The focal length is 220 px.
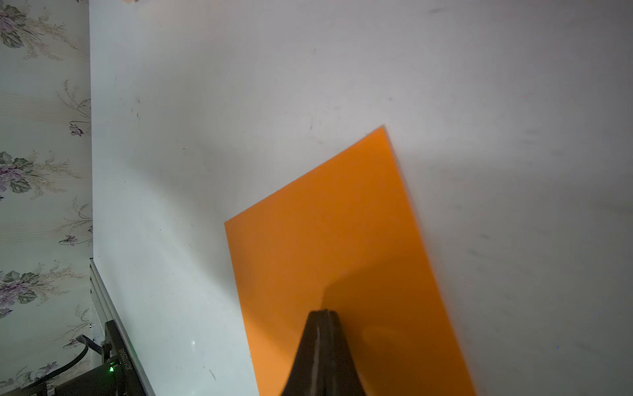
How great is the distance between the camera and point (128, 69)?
249 millimetres

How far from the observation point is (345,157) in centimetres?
8.6

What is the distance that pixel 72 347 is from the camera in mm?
523

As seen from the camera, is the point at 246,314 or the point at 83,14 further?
the point at 83,14

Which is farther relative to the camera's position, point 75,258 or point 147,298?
point 75,258

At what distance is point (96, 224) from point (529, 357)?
1.947 feet

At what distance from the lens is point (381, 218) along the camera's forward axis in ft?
0.260

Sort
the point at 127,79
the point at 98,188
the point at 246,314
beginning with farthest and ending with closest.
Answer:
the point at 98,188 → the point at 127,79 → the point at 246,314

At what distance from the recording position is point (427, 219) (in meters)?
0.071

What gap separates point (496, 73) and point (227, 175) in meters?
0.130

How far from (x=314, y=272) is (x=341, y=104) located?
0.067 metres

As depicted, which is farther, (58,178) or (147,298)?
(58,178)

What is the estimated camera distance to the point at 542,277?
2.19 inches

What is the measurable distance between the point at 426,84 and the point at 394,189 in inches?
1.25

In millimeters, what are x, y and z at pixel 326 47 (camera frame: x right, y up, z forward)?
(3, 56, 89)

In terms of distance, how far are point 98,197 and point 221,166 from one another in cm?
39.8

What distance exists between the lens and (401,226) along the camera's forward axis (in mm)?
75

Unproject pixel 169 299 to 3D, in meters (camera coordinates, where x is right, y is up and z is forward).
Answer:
(-0.139, -0.089, 0.207)

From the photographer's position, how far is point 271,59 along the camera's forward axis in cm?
10.9

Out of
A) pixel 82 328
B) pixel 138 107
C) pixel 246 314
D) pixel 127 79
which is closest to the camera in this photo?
pixel 246 314

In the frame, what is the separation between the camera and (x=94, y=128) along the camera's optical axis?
37.5cm

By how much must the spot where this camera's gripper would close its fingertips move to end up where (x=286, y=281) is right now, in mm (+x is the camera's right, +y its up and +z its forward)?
(-17, 12, 15)

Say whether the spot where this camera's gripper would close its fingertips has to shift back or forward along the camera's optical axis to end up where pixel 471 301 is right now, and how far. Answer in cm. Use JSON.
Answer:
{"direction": "back", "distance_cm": 3.0}

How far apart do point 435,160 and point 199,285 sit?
0.577ft

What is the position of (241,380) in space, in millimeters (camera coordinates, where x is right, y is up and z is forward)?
(-48, -107, 139)

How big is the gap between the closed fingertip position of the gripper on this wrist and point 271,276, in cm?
3.5

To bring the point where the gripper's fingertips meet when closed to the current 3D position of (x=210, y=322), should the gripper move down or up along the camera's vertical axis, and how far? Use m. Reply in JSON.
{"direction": "down", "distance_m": 0.034}
